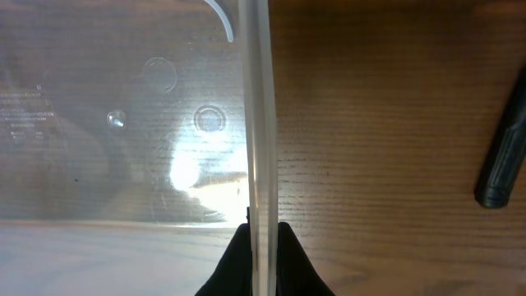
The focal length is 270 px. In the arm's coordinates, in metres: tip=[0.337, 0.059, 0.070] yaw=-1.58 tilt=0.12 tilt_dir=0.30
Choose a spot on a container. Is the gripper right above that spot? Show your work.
Container: at (137, 85)
Going straight down, the gripper lands at: (265, 161)
Gap right in the picture ≈ -0.078 m
Gap up in the picture ≈ 0.047 m
Picture right, in the arm's axes = (cos(yaw), sin(yaw)) = (cos(-1.58), sin(-1.58)) = (-0.009, -1.000)
Picture up, in the arm's axes = (-sin(yaw), cos(yaw)) = (1.000, -0.009)
Move = gap right × picture right + gap up × picture up = -0.078 × (-0.009, -1.000) + 0.047 × (1.000, -0.009) = (0.048, 0.078) m
Target = tip + move = (0.337, 0.059) + (0.048, 0.078) = (0.385, 0.137) m
Distance to move = √(0.048² + 0.078²) = 0.092 m
Lined up (within 0.02 m)? 0.092 ≥ 0.02, so no
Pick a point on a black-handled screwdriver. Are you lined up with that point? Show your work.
Black-handled screwdriver: at (506, 153)
Going straight down, the gripper lands at: (265, 161)
Gap right in the picture ≈ 0.141 m
Gap up in the picture ≈ 0.012 m
Picture right, in the arm's axes = (cos(yaw), sin(yaw)) = (cos(-1.58), sin(-1.58)) = (-0.009, -1.000)
Picture up, in the arm's axes = (-sin(yaw), cos(yaw)) = (1.000, -0.009)
Move = gap right × picture right + gap up × picture up = 0.141 × (-0.009, -1.000) + 0.012 × (1.000, -0.009) = (0.011, -0.141) m
Target = tip + move = (0.337, 0.059) + (0.011, -0.141) = (0.348, -0.082) m
Distance to move = √(0.011² + (-0.141)²) = 0.141 m
Lined up (within 0.02 m)? 0.141 ≥ 0.02, so no
